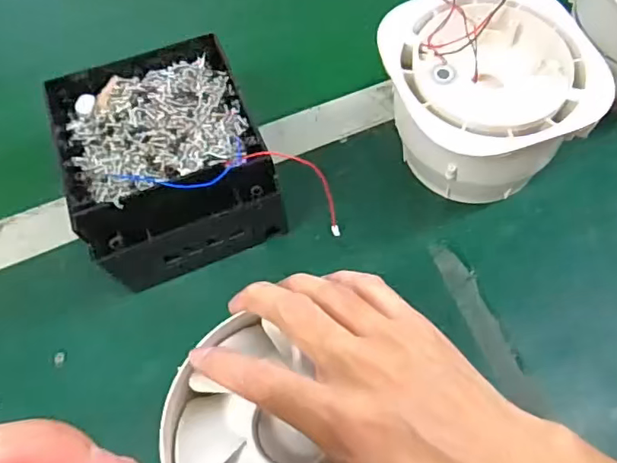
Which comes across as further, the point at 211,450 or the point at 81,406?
the point at 81,406

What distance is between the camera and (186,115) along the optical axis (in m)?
0.37

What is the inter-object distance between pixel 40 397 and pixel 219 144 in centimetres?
19.1

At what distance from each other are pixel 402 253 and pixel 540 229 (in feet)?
0.35

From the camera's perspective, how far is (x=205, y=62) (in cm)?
40.9

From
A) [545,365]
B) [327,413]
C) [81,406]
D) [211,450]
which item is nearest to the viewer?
[327,413]

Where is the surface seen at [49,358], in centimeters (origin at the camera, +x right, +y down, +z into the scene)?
(-16.0, 7.9, 38.3)

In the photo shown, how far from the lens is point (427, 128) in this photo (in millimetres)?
321

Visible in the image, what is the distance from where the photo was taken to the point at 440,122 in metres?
0.32

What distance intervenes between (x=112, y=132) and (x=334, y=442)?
25.8 cm

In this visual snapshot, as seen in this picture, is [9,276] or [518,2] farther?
[9,276]

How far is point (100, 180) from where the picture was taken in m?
0.37

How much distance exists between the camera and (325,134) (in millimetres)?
437

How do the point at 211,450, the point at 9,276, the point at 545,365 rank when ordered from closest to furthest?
1. the point at 211,450
2. the point at 545,365
3. the point at 9,276

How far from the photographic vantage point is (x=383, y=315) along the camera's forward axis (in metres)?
0.25

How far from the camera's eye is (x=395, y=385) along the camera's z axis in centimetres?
22.3

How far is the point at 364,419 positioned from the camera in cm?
21.5

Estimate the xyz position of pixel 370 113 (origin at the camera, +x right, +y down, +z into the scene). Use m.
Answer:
(0.055, -0.099, 0.440)

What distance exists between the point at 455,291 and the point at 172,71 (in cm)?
25.6

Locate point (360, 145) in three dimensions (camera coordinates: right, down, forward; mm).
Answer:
(45, -71, 434)

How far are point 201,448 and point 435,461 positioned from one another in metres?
0.12

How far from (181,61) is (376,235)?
191 millimetres

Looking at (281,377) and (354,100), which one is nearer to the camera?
(281,377)
